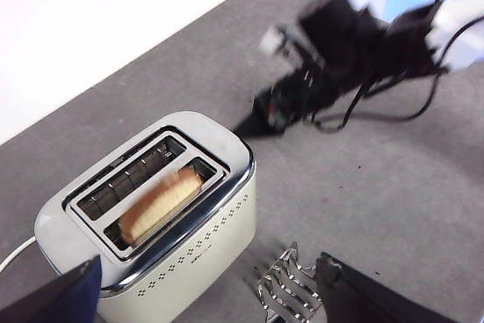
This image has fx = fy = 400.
lateral correction for the toaster at (153, 278):
5.9 cm left
the toaster at (153, 278) forward separation from the gripper tips along the gripper's axis:
24.3 cm
the bread at (182, 184) sideways distance from gripper:
3.0 cm left
forward distance from the fingertips along the gripper's axis to the bread at (182, 184):
29.4 cm
